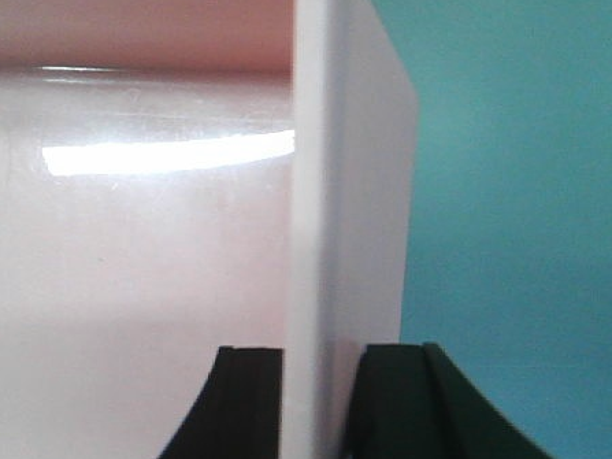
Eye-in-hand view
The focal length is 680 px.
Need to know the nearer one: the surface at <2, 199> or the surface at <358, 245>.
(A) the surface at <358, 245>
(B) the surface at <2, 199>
A

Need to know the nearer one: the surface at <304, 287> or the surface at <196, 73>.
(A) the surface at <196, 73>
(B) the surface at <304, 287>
B

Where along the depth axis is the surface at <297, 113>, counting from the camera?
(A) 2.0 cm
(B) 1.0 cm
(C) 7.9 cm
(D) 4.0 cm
C

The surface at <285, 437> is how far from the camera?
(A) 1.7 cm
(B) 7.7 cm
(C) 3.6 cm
B

